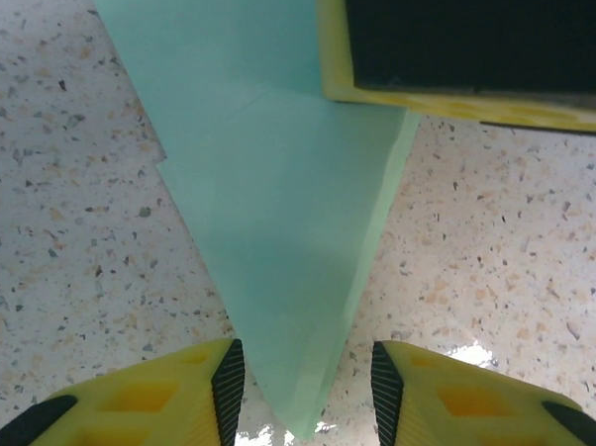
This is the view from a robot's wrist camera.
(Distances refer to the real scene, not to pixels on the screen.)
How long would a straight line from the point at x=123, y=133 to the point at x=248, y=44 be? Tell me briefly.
I get 4.9 centimetres.
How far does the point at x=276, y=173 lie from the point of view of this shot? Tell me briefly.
12.2 centimetres from the camera.
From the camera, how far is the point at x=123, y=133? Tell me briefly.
Estimated at 12.2 centimetres.
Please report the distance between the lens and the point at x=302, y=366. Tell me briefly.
It's roughly 12.0 centimetres from the lens.
